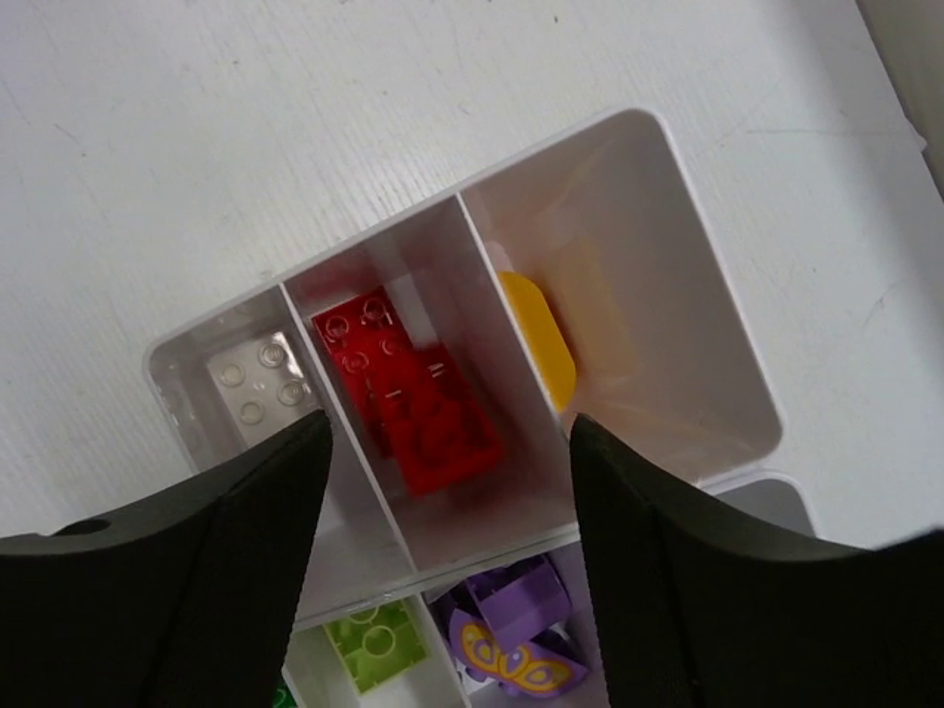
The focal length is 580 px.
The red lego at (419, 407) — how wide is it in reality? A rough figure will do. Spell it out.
Forty-two millimetres

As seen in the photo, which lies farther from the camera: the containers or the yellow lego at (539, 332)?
The yellow lego

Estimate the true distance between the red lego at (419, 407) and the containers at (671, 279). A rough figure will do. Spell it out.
One hundred millimetres

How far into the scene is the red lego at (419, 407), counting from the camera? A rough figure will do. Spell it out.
Two hundred eleven millimetres

